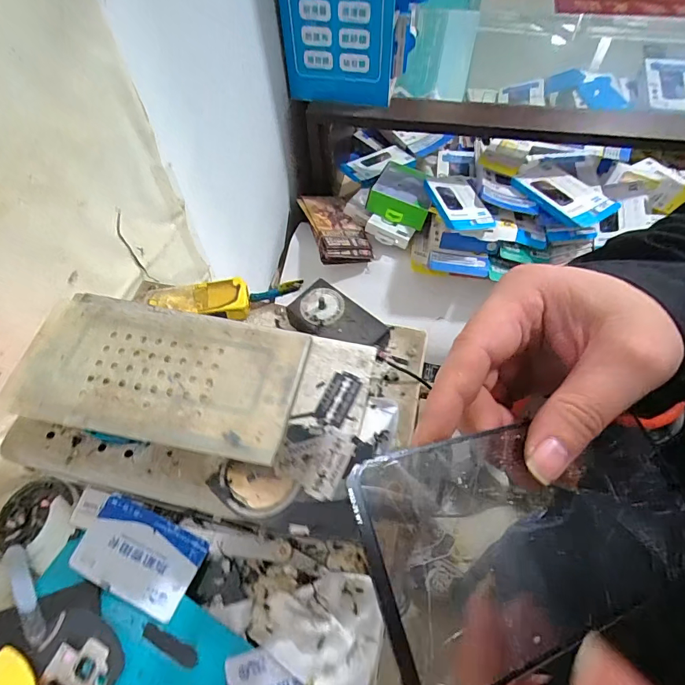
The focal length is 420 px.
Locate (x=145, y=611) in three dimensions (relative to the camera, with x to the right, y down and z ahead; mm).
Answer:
(-134, 183, 283)

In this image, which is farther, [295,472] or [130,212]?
[130,212]

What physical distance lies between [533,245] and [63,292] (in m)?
0.86

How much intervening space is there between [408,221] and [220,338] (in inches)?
31.64

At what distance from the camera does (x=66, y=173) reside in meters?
0.40

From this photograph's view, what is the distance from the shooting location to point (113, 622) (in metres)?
0.28

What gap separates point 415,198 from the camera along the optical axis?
0.98 meters

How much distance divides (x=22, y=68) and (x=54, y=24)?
5.5 centimetres

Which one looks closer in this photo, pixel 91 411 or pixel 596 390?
pixel 596 390

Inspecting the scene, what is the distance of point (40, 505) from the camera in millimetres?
333

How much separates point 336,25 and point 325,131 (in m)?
0.27

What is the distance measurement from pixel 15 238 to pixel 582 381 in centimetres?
44.4

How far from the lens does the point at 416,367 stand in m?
0.39

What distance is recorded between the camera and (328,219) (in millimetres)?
973

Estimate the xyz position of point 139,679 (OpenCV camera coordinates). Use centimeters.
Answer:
(-13.1, 21.7, 26.7)

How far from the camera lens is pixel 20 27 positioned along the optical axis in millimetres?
329

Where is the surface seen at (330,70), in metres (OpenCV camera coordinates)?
(-0.024, -0.551, 0.841)

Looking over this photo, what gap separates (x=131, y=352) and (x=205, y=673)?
21.2 centimetres

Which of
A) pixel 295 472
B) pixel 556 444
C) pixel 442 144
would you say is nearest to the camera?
pixel 556 444

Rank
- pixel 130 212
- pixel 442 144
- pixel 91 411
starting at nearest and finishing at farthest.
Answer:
pixel 91 411, pixel 130 212, pixel 442 144

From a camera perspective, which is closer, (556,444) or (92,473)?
(556,444)

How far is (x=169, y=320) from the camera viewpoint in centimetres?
26.4

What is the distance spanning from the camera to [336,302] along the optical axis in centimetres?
38.8
